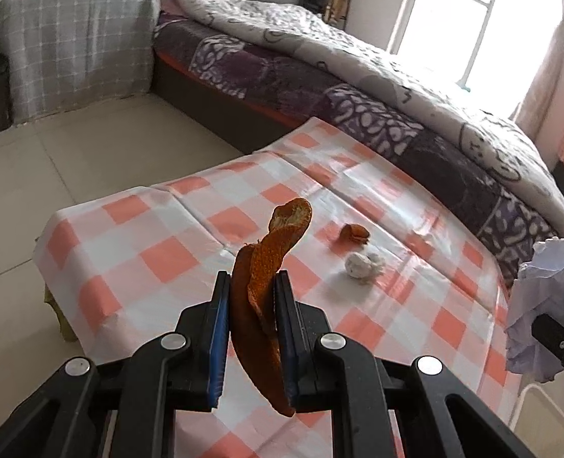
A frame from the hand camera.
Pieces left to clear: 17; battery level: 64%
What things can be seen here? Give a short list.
Checked cloth, brown curled strip, small brown piece, crumpled white pieces, patterned bedding, black grippers
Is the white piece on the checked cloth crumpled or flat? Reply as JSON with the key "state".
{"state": "crumpled"}
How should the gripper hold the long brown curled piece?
Gently, with a light squeeze
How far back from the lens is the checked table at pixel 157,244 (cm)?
Around 38.1cm.
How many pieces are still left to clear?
There are 17 pieces left to clear.
